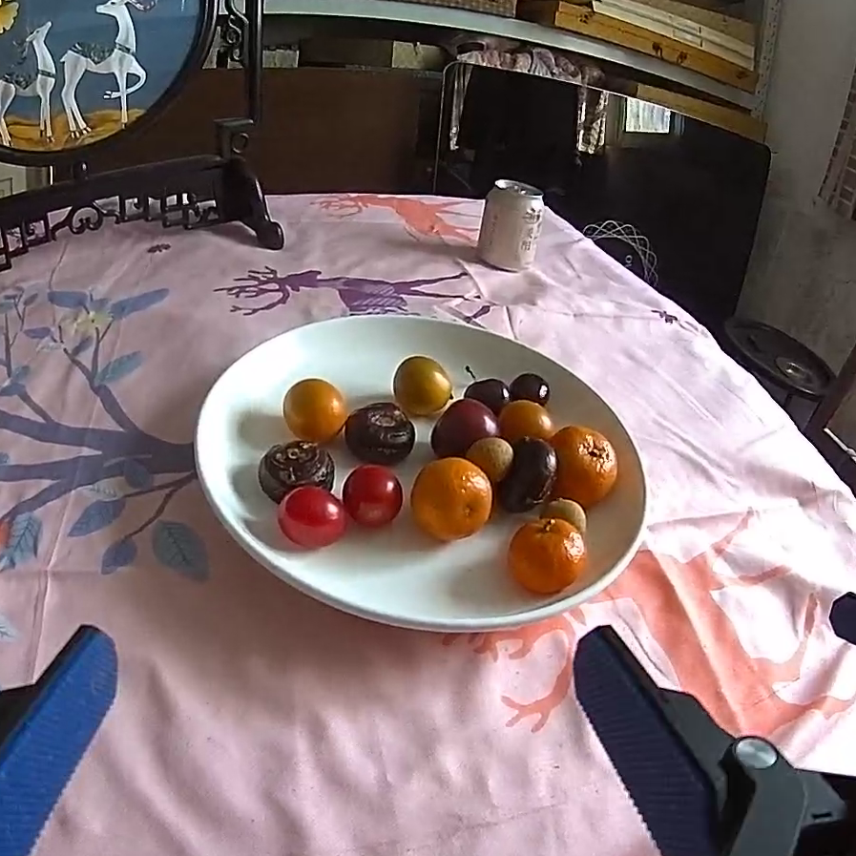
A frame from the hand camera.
Q1. What gripper opening do I need for the red cherry tomato at (371, 493)? Give it in inches.
A1. 1.2 inches

Q2. Estimate how far from the lens the white plate is. Give it in inches.
A2. 10.9 inches

Q3. From where this photo was taken, how far away is the red cherry tomato at (371, 493)? Give it in inches.
A3. 11.3 inches

Q4. i need the depth for the drink can
Give it in inches.
A4. 21.5 inches

